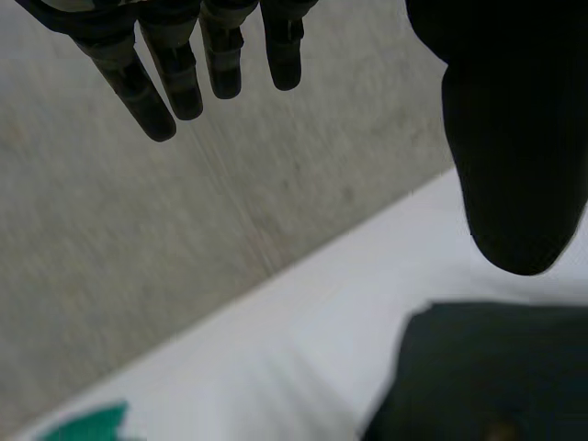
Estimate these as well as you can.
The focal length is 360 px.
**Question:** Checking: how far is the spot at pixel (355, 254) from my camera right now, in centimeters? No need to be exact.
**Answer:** The spot at pixel (355, 254) sits about 63cm away.

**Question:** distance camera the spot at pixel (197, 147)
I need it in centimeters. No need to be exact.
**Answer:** I'd estimate 62cm.

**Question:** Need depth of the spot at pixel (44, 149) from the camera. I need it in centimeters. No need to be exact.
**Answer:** Estimated at 53cm.

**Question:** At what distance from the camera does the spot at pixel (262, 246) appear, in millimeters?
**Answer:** 686mm, roughly.

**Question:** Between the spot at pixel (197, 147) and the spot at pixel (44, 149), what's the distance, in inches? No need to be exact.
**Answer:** It comes to 9in.

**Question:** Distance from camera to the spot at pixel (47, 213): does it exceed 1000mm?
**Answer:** no

